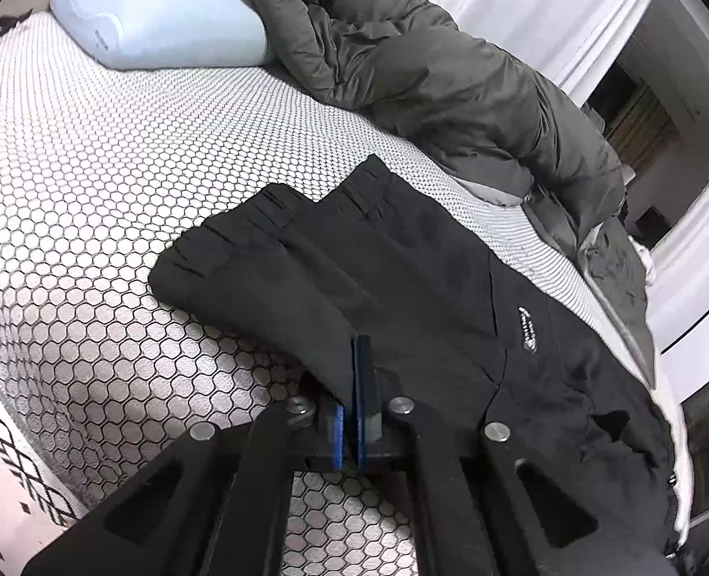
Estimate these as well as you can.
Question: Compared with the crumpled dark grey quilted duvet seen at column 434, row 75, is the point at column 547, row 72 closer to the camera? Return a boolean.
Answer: False

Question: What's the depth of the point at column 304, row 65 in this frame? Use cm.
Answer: Roughly 46.5 cm.

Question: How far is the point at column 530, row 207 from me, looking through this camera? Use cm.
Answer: Roughly 72.3 cm.

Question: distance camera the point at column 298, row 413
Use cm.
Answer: Roughly 7.9 cm.

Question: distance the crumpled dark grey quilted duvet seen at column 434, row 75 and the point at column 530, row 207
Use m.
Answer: Roughly 0.465 m.

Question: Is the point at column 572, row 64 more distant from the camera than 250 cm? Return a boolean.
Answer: False

